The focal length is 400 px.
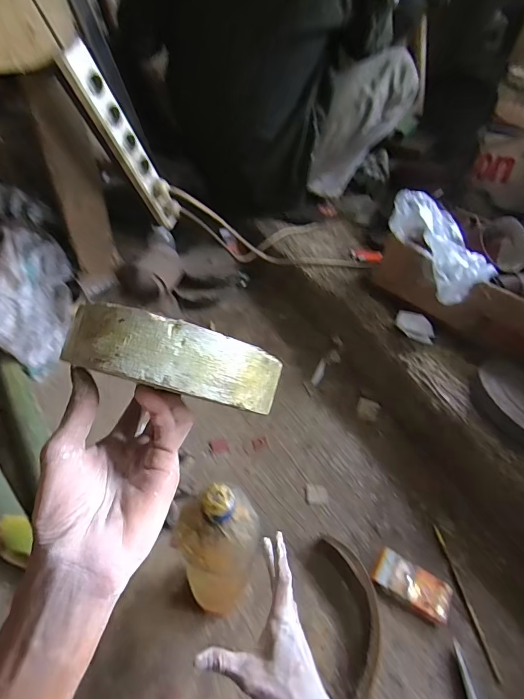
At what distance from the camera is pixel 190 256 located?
3.337 feet

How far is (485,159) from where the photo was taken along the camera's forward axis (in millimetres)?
1184

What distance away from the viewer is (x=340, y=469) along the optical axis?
72.4cm

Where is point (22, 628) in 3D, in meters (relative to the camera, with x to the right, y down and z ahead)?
(-0.122, 0.142, 0.202)

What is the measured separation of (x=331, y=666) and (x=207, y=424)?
425mm

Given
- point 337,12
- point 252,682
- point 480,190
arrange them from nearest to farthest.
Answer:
point 252,682
point 337,12
point 480,190

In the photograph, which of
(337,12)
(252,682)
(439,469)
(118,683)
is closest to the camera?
(252,682)

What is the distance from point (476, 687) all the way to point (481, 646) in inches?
2.06

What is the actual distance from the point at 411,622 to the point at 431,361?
1.432 ft

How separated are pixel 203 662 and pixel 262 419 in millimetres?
428

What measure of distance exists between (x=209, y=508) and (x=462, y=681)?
47.0 cm

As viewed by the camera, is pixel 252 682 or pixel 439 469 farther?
pixel 439 469

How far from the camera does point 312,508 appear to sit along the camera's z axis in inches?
26.64

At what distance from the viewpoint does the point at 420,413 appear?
2.407 feet

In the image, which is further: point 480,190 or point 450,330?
point 480,190

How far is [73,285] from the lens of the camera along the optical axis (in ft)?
3.123

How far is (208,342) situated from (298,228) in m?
0.991

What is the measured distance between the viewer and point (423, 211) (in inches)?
28.92

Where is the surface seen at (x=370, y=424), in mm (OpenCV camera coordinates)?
(216, 149, 791)

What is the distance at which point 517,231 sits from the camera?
0.798 metres

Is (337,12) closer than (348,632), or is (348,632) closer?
(348,632)

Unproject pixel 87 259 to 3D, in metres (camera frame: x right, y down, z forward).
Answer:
(-0.408, -0.209, 0.923)

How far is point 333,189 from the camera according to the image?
3.797ft
